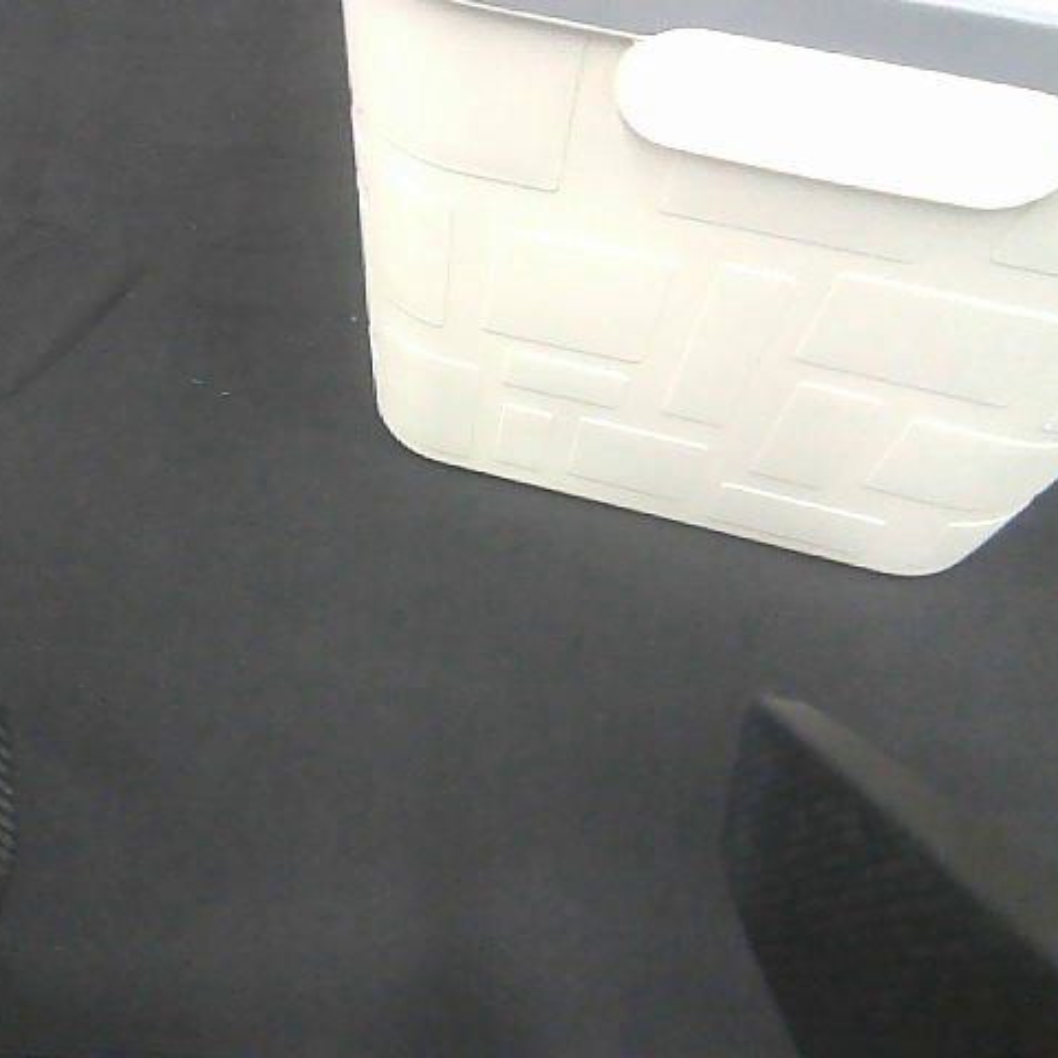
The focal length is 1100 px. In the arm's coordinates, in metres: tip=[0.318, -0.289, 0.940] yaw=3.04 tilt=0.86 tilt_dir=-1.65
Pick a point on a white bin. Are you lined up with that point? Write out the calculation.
White bin: pixel (704, 309)
Going straight down, the gripper lands at: (376, 964)
Error right in the image ≈ 0.086 m
Error up in the image ≈ 0.146 m
Image right, in the arm's axes = (cos(yaw), sin(yaw)) = (cos(3.04), sin(3.04)) = (-0.995, 0.101)
Image up, in the arm's axes = (-sin(yaw), cos(yaw)) = (-0.101, -0.995)
Move = error right × image right + error up × image up = 0.086 × (-0.995, 0.101) + 0.146 × (-0.101, -0.995) = (-0.100, -0.137) m
Target = tip + move = (0.318, -0.289) + (-0.100, -0.137) = (0.218, -0.426) m
Length of the move = √((-0.100)² + (-0.137)²) = 0.170 m
Lined up (within 0.02 m)? 0.170 ≥ 0.02, so no
